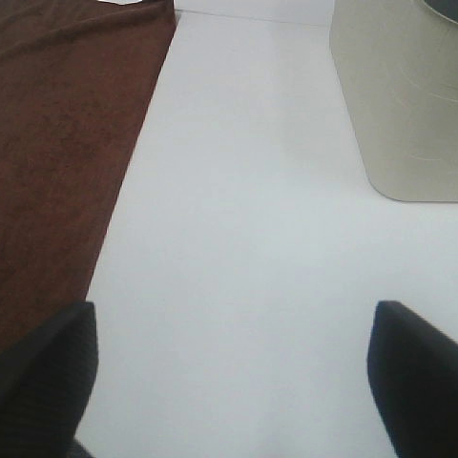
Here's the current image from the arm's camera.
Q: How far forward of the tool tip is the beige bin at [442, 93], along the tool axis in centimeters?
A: 27.1
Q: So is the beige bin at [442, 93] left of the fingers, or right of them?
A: right
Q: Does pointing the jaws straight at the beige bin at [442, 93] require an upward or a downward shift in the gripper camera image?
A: up
